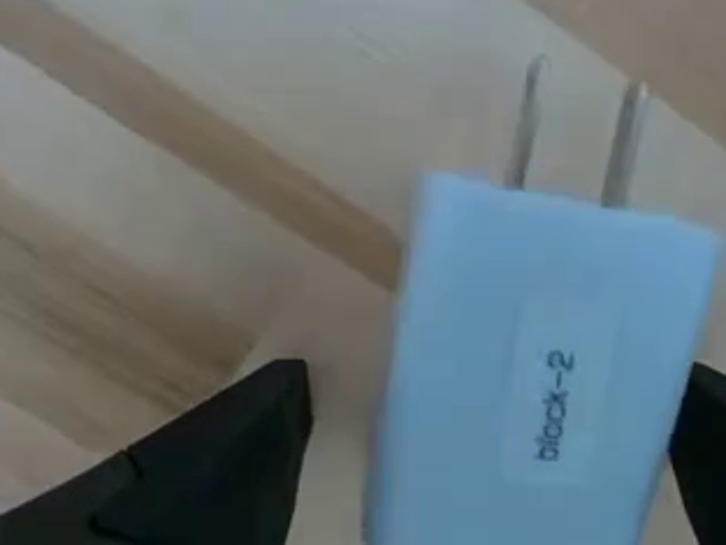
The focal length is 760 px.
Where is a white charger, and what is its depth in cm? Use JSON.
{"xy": [557, 284], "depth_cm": 8.3}
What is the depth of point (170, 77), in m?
0.098
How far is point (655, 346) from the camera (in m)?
0.086
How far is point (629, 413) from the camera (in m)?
0.087
